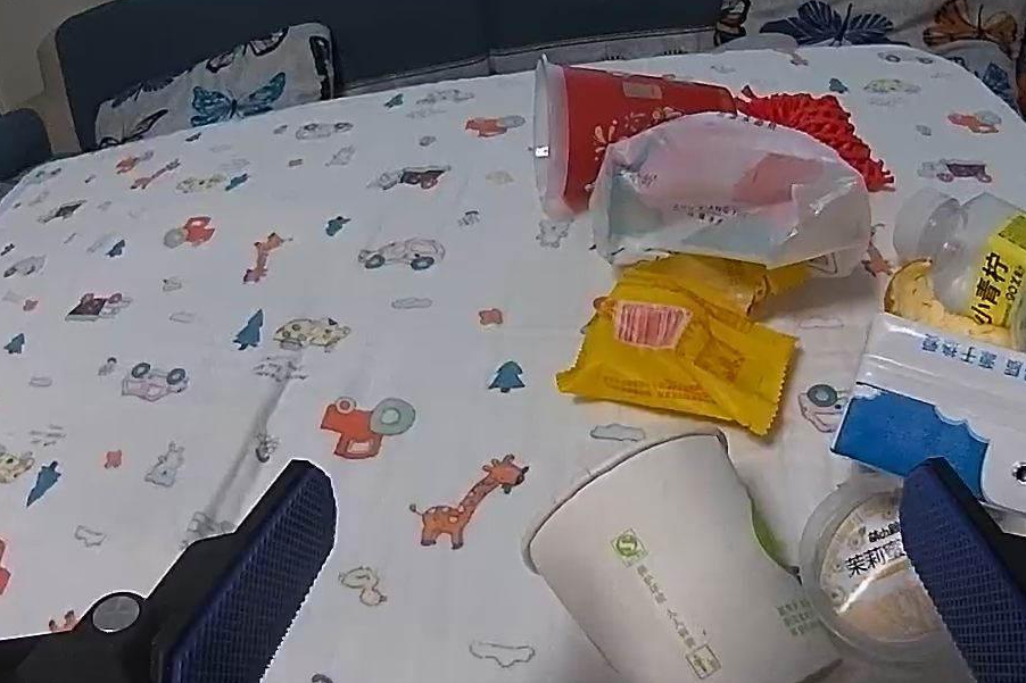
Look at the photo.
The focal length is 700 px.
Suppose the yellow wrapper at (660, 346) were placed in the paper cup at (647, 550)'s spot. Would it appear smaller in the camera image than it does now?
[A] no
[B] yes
A
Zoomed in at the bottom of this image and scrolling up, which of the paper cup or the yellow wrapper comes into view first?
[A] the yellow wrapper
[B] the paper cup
B
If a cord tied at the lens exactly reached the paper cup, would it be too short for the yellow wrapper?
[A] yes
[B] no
A
